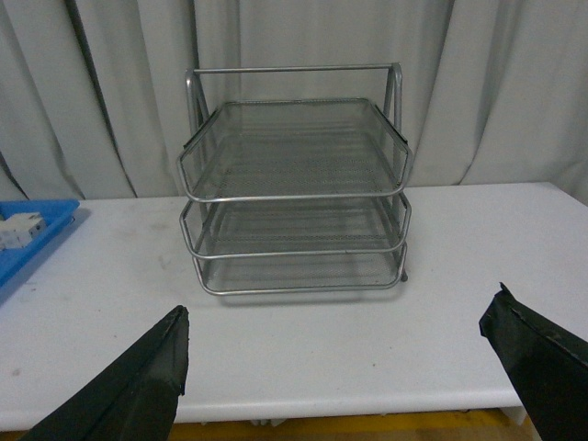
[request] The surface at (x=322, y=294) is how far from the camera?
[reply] about 495 mm
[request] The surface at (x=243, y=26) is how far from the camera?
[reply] about 580 mm
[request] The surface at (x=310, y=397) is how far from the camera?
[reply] about 362 mm
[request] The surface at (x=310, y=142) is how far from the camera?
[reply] about 699 mm
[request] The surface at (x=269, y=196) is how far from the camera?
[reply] about 391 mm
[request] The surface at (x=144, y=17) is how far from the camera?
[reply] about 551 mm
